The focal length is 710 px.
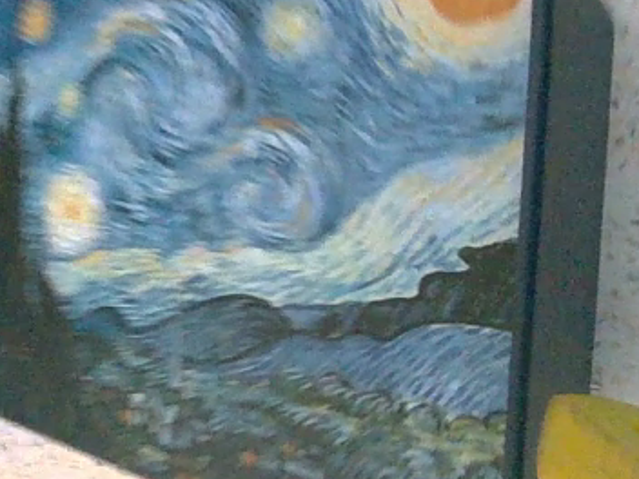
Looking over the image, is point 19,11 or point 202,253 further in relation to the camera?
point 19,11

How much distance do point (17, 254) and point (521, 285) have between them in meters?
0.13

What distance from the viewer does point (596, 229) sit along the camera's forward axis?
17.6 centimetres

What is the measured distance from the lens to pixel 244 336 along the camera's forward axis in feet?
0.49

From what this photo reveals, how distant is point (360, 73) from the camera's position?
135 millimetres

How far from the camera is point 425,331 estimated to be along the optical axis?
130 mm

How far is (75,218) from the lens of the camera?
0.576 feet

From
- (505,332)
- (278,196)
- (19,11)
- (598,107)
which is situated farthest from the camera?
(19,11)

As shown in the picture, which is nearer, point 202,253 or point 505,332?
point 505,332

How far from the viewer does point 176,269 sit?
15.9cm

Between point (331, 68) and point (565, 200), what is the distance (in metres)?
0.05

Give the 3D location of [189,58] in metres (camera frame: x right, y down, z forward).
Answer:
(-0.029, -0.041, 0.156)

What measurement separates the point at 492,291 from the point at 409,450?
0.107 feet

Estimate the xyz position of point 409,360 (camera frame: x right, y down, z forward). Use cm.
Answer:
(1.6, 2.1, 13.2)

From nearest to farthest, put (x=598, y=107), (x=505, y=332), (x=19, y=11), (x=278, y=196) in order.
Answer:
(x=505, y=332), (x=278, y=196), (x=598, y=107), (x=19, y=11)

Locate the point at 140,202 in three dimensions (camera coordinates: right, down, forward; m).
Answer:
(-0.042, -0.009, 0.164)

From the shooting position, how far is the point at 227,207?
151 millimetres

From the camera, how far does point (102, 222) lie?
171 mm

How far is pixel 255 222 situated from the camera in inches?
5.82

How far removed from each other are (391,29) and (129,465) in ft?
0.38

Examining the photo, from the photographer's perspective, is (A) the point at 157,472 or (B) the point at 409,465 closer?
(B) the point at 409,465

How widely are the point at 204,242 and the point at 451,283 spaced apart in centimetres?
5.5
